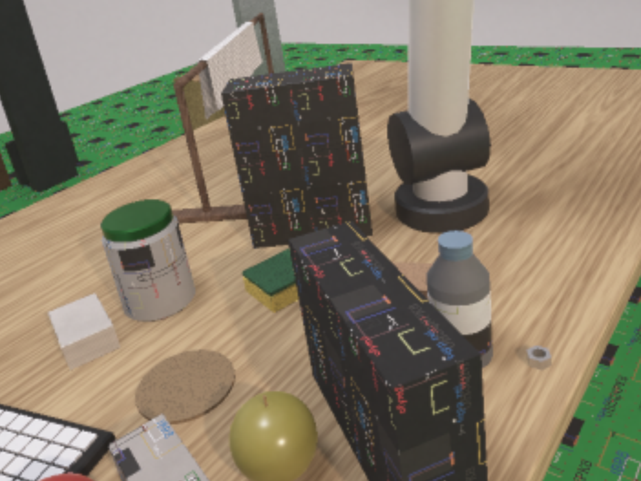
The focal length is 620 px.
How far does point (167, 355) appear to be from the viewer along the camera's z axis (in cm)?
66.9

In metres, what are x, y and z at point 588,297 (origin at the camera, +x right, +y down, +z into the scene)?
(0.279, 0.057, 0.653)

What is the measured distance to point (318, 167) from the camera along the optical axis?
778 millimetres

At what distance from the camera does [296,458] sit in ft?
1.576

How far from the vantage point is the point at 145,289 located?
69.8 cm

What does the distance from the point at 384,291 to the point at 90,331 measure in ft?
1.215

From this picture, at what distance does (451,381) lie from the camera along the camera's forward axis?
381 mm

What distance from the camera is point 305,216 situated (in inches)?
32.03

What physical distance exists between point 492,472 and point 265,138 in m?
0.450

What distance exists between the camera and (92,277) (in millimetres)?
837

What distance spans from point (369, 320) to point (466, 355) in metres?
0.070

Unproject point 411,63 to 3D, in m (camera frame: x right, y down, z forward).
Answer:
(0.109, -0.211, 0.714)

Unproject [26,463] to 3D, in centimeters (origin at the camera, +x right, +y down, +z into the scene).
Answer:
(-24.7, 18.5, 54.3)

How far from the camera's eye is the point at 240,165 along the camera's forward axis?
2.559ft

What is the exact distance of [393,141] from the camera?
32.10 inches
